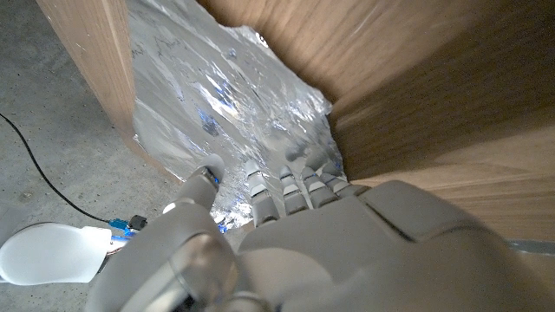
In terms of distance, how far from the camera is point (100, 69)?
268 mm

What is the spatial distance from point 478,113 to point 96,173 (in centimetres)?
91.3

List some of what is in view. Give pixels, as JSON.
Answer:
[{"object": "foil", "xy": [217, 95]}]

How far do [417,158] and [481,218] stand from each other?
62 millimetres

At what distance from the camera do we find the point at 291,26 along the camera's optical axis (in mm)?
98

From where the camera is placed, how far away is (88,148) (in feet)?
2.206

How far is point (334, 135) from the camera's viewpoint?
139mm

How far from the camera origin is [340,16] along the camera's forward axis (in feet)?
0.277

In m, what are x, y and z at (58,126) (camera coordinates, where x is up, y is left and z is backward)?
(0.106, 0.722, -0.649)

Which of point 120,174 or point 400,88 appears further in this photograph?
point 120,174

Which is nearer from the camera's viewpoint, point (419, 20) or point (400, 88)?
point (419, 20)

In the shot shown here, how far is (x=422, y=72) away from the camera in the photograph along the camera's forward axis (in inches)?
3.42

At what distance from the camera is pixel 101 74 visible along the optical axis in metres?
0.280

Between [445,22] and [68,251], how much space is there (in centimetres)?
43.2

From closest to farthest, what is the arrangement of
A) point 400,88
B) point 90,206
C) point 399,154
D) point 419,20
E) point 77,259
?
point 419,20 → point 400,88 → point 399,154 → point 77,259 → point 90,206

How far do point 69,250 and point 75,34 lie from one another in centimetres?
26.1

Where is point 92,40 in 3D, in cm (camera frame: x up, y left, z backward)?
(12.7, 20.6, -22.0)

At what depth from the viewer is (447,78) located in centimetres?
8.4
